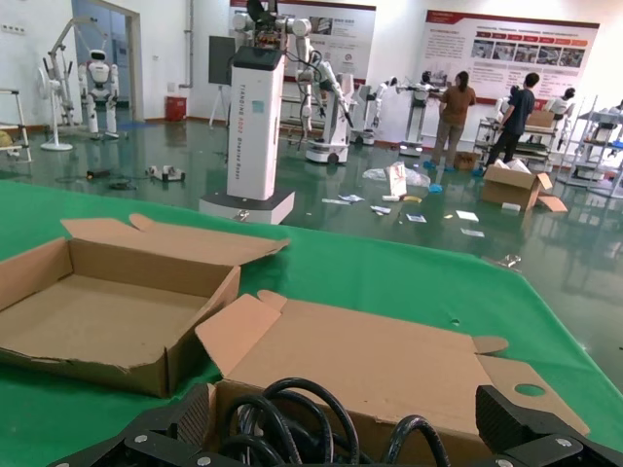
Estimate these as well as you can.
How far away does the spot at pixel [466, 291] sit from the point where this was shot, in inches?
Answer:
~23.8 in.
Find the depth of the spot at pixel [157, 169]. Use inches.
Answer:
~160.2 in.
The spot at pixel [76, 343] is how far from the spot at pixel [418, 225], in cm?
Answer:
~331.6 cm.
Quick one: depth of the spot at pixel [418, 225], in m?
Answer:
~3.476 m.
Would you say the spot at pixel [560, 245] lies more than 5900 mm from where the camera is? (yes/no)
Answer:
No.
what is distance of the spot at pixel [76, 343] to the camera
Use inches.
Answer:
~15.4 in.
